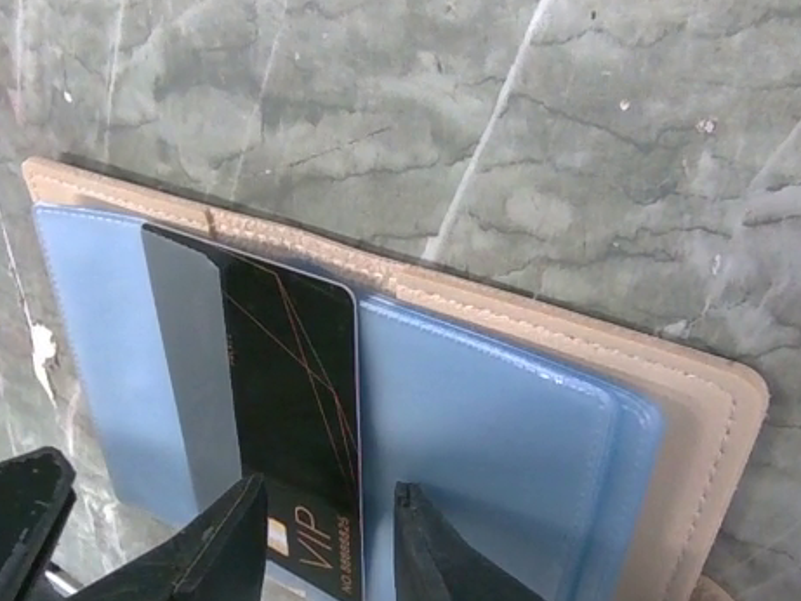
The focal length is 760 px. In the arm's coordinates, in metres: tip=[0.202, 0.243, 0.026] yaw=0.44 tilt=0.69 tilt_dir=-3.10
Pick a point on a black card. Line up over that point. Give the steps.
Black card: at (289, 308)
Spot straight below the gripper: (349, 474)
Offset right in the image ≈ -0.014 m
Offset up in the image ≈ 0.034 m
Image right, in the arm's axes = (cos(yaw), sin(yaw)) = (cos(0.44), sin(0.44)) = (0.905, 0.426)
Image up, in the arm's axes = (-sin(yaw), cos(yaw)) = (-0.426, 0.905)
Move = offset right · image right + offset up · image up = -0.014 · (0.905, 0.426) + 0.034 · (-0.426, 0.905) = (-0.027, 0.025) m
Target = tip + move = (0.202, 0.243) + (-0.027, 0.025) = (0.175, 0.268) m
Length of the move = √((-0.027)² + 0.025²) = 0.037 m
Already lined up (within 0.02 m)? 0.037 ≥ 0.02, so no
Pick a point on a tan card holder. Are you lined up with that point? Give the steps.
Tan card holder: at (708, 393)
Spot straight below the gripper: (349, 474)
Offset right in the image ≈ 0.058 m
Offset up in the image ≈ 0.040 m
Image right, in the arm's axes = (cos(yaw), sin(yaw)) = (cos(0.44), sin(0.44)) = (0.905, 0.426)
Image up, in the arm's axes = (-sin(yaw), cos(yaw)) = (-0.426, 0.905)
Move = offset right · image right + offset up · image up = 0.058 · (0.905, 0.426) + 0.040 · (-0.426, 0.905) = (0.035, 0.061) m
Target = tip + move = (0.202, 0.243) + (0.035, 0.061) = (0.237, 0.304) m
Length of the move = √(0.035² + 0.061²) = 0.070 m
Lined up (within 0.02 m)? 0.070 ≥ 0.02, so no
